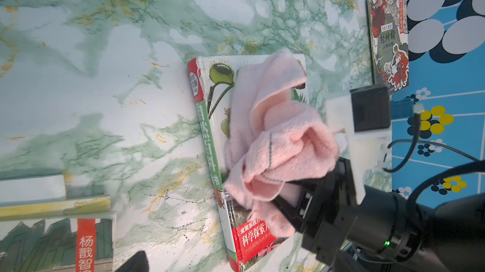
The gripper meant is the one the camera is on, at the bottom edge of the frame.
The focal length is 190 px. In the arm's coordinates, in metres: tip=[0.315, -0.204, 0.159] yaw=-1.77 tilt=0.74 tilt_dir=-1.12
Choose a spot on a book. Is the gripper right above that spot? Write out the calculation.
Book: at (249, 239)
Spot straight below the gripper: (161, 197)
Offset right in the image ~ 0.104 m
Offset up in the image ~ -0.064 m
Image right, in the arm's axes = (cos(yaw), sin(yaw)) = (cos(-1.77), sin(-1.77)) = (-0.198, -0.980)
Image up, in the arm's axes = (-sin(yaw), cos(yaw)) = (0.980, -0.198)
Move = offset right * image right + offset up * image up = 0.104 * (-0.198, -0.980) + (-0.064) * (0.980, -0.198) = (-0.083, -0.089) m
Target = tip + move = (0.315, -0.204) + (-0.083, -0.089) = (0.232, -0.293) m
Length of the move = sqrt((-0.083)**2 + (-0.089)**2) = 0.122 m
Lined up (within 0.02 m)? 0.122 >= 0.02, so no
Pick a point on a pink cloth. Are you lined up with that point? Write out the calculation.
Pink cloth: at (281, 145)
Spot straight below the gripper: (161, 197)
Offset right in the image ~ 0.079 m
Offset up in the image ~ 0.054 m
Image right, in the arm's axes = (cos(yaw), sin(yaw)) = (cos(-1.77), sin(-1.77)) = (-0.198, -0.980)
Image up, in the arm's axes = (-sin(yaw), cos(yaw)) = (0.980, -0.198)
Move = offset right * image right + offset up * image up = 0.079 * (-0.198, -0.980) + 0.054 * (0.980, -0.198) = (0.037, -0.088) m
Target = tip + move = (0.315, -0.204) + (0.037, -0.088) = (0.352, -0.292) m
Length of the move = sqrt(0.037**2 + (-0.088)**2) = 0.095 m
Lined up (within 0.02 m)? 0.095 >= 0.02, so no
